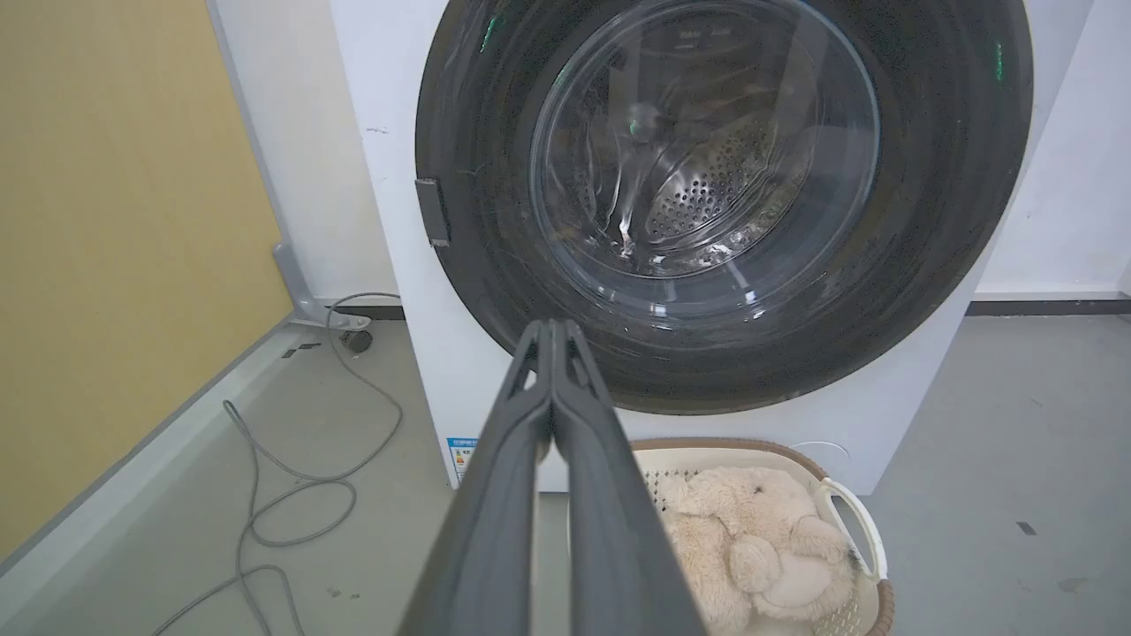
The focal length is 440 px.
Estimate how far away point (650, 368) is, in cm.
46.9
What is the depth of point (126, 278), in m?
0.679
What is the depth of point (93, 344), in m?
0.633
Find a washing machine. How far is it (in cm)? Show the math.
Position in the image: (704, 175)
Endpoints: (389, 246), (987, 246)
Size in pixels = 987 − 389 = 598 px
Real size ≈ 54.5 cm
Distance = focal length × real size / size in pixels = 440 × 54.5 / 598 = 40.1 cm
